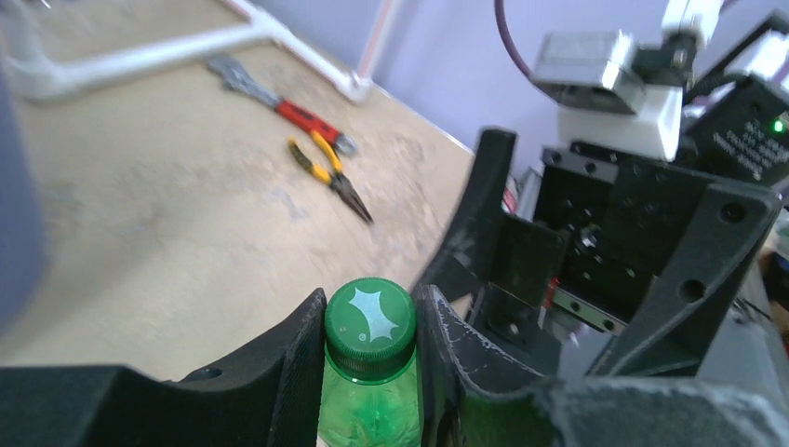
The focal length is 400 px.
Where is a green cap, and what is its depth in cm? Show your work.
Pixel: (370, 311)
Edges: (370, 277), (370, 380)
Apparent span = 380 - 277 = 103 px
True span ≈ 3.1 cm
Depth = focal length × true span / apparent span = 400 × 3.1 / 103 = 12.0 cm
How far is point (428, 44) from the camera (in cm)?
72.3
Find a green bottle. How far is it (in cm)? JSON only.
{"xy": [370, 416], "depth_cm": 12.8}
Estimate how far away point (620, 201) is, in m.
0.196
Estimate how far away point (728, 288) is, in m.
0.153
